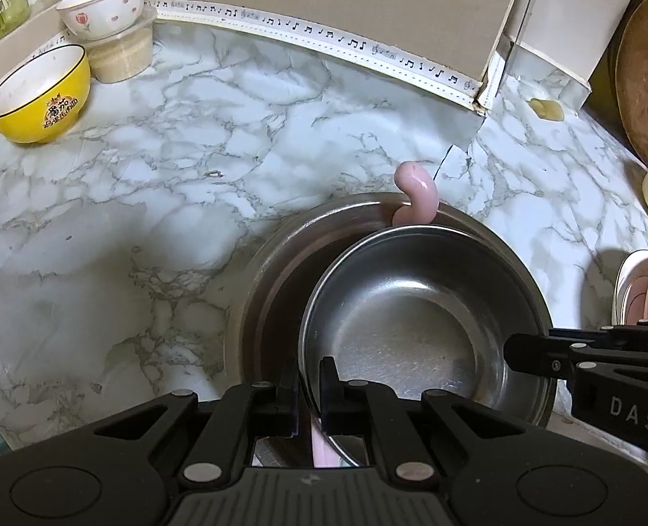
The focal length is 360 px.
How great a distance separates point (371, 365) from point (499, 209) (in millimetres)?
215

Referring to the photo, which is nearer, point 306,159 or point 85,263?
point 85,263

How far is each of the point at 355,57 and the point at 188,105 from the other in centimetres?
17.7

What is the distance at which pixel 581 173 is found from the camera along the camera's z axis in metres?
0.35

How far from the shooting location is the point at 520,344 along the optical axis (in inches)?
6.32

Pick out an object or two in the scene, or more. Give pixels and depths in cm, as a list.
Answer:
- small steel bowl [424,324]: 18.4 cm
- lidded tub [122,55]: 33.1 cm
- marble counter [119,247]: 25.2 cm
- large steel bowl [275,272]: 18.3 cm

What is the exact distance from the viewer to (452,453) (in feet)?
0.22

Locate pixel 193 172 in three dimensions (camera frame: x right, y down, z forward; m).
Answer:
(-0.112, -0.080, 0.292)

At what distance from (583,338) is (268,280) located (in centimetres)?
16.0

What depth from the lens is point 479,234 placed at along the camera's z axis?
0.20m

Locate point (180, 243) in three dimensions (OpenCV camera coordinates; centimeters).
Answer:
(-10.8, -1.5, 25.8)

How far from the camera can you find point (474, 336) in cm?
18.3

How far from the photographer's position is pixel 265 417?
0.09 metres

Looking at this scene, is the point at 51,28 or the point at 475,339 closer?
the point at 475,339

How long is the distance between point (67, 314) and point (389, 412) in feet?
0.82

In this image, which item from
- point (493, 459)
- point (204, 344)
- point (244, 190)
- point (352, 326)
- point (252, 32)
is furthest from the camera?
point (252, 32)

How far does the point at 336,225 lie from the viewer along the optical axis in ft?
0.64

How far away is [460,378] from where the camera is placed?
179 mm
